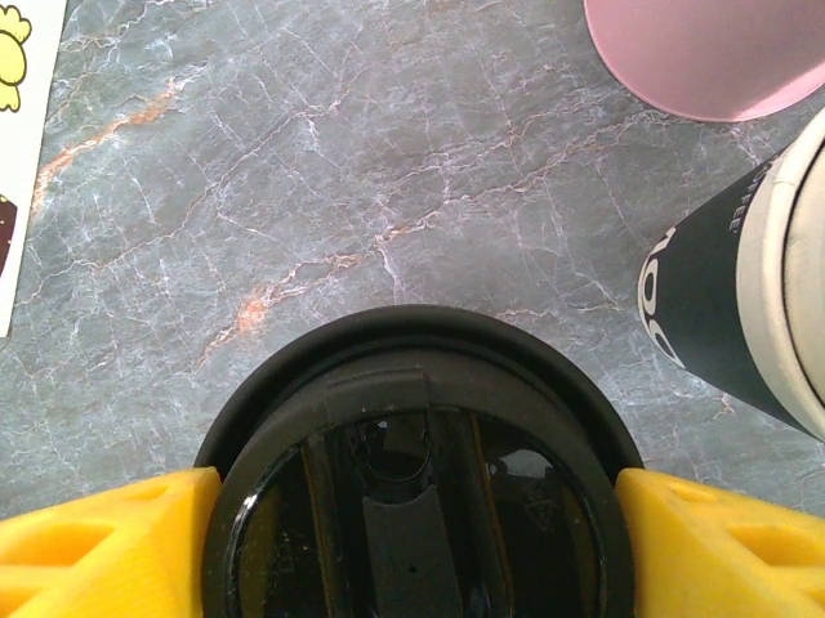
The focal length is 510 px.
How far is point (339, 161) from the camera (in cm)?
21.0
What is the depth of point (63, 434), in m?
0.220
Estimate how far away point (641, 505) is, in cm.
8.5
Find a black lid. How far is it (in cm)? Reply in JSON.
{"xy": [417, 470], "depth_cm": 8.5}
